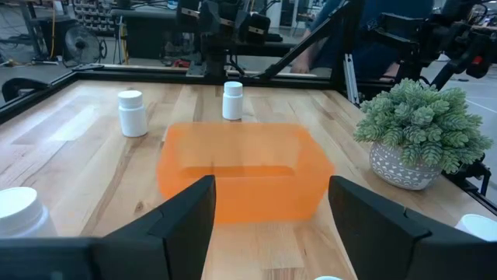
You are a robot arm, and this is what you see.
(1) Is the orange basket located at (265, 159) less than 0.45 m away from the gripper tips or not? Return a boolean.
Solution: True
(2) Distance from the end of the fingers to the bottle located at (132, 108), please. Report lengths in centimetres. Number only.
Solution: 37.1
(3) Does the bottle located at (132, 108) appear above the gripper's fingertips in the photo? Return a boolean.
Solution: True
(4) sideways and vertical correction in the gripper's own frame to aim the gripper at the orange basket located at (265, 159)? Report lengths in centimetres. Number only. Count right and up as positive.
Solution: [1.0, -9.6]
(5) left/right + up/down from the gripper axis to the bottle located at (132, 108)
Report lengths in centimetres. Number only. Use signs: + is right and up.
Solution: [-20.5, -3.2]
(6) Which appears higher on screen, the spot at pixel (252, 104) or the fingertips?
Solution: The spot at pixel (252, 104)
